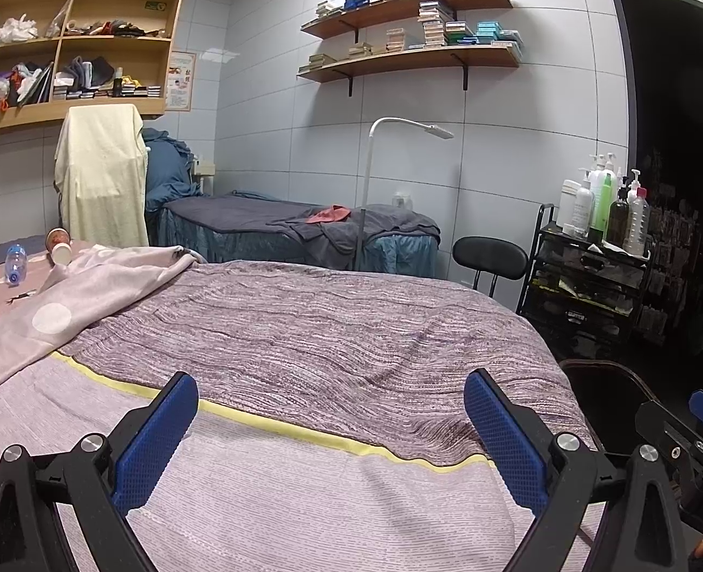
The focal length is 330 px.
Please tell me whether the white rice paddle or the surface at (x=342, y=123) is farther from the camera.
Not visible.
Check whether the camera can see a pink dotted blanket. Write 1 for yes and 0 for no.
1
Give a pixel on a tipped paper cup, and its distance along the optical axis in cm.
(x=60, y=247), 64.5 centimeters
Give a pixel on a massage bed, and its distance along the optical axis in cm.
(x=309, y=328), 44.5 centimeters
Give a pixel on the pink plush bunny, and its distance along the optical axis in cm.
Pink plush bunny not visible.
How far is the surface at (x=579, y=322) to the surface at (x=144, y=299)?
101.6 centimeters.
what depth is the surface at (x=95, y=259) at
63.4 centimeters.
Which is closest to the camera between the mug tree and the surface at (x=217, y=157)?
Not in view.
